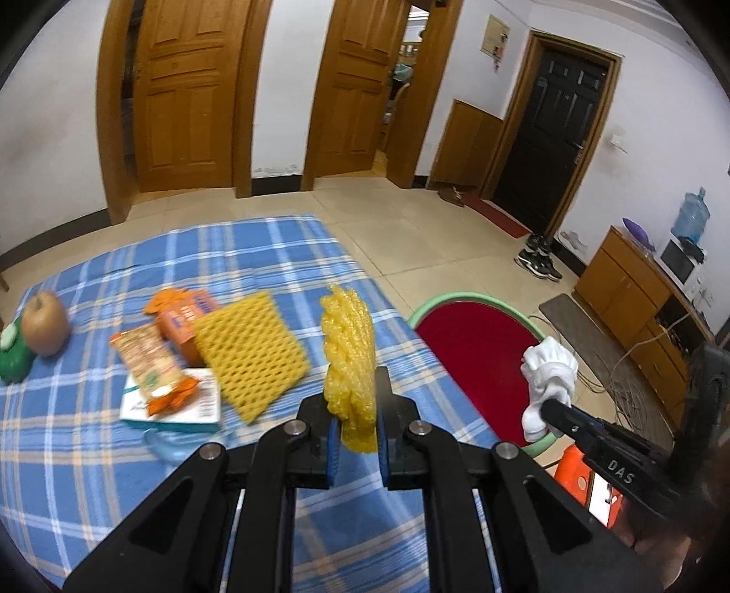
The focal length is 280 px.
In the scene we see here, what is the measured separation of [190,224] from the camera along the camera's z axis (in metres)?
1.329

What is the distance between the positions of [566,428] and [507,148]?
2.960 m

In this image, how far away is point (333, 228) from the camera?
152.7 centimetres

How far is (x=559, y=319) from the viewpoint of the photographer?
1320 mm

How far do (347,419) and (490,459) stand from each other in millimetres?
49

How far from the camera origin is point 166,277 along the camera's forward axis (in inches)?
10.97

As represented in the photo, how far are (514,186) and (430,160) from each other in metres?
0.974

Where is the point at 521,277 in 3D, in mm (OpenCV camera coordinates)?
(1016, -157, 1577)

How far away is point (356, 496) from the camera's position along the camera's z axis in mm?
167

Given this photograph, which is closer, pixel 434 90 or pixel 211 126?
pixel 211 126

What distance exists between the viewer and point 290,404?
0.692 feet

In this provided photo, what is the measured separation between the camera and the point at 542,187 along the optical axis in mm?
2064

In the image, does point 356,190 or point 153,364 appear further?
point 356,190

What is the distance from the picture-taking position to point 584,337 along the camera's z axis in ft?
4.107

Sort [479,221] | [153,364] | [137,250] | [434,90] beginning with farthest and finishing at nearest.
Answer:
[479,221]
[434,90]
[137,250]
[153,364]

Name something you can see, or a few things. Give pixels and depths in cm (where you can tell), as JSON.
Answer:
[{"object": "yellow foam net", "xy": [349, 361]}, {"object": "snack packet", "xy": [148, 361], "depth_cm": 16.4}, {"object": "apple", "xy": [44, 324]}, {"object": "green toy", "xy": [14, 356]}, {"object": "white carton", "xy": [201, 406], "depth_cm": 17.3}, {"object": "orange box", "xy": [185, 319], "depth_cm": 19.5}]

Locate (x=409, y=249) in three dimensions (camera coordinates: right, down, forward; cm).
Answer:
(26.1, -28.8, 150.9)

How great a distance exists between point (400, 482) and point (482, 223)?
2.344 meters
